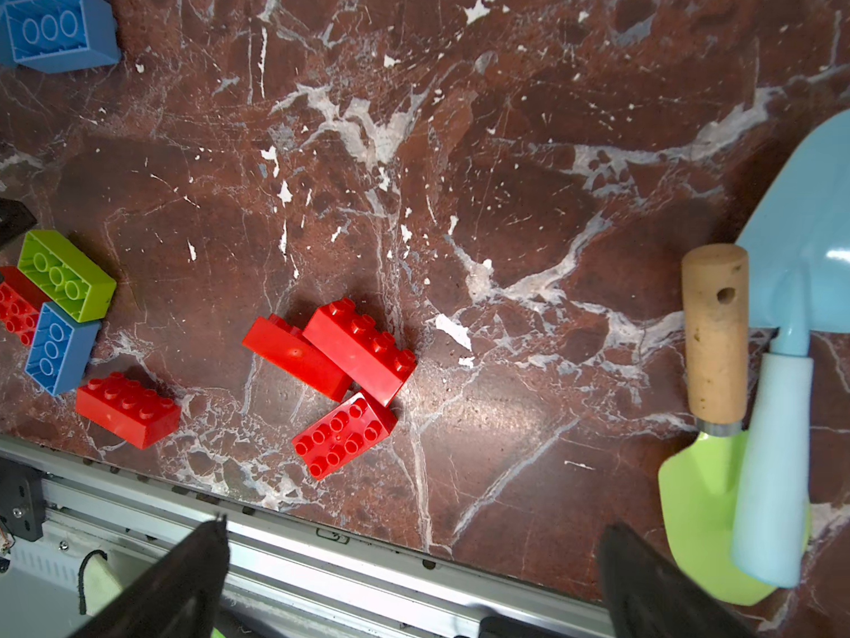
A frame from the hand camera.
Input: For a grab at the centre of this view, which way would the grab be too far relative to the lime green lego at x=54, y=263, left or right?
Output: right
Input: If only the right half of the picture were blacked out, would the lime green lego at x=54, y=263 be mostly blacked out too?
Output: no
